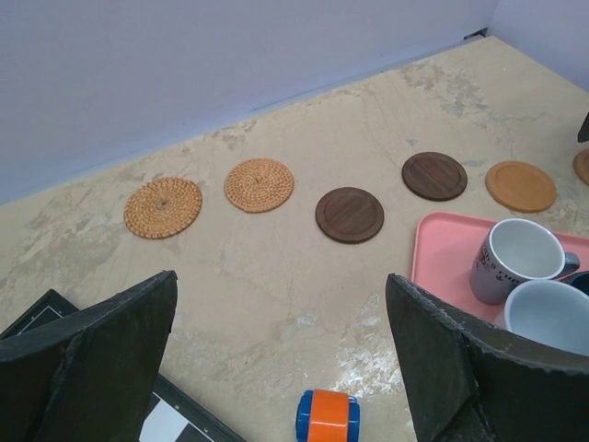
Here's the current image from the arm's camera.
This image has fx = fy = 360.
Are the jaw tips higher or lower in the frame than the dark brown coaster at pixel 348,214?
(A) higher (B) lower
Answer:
B
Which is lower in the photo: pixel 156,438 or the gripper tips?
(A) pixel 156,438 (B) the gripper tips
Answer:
A
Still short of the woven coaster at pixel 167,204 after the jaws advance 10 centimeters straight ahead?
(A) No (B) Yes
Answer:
B
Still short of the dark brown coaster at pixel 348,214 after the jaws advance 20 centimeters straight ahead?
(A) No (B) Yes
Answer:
B
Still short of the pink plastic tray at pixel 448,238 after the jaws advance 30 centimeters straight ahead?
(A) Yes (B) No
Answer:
B
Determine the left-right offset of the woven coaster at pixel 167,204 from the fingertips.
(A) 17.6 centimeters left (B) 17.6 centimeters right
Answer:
A
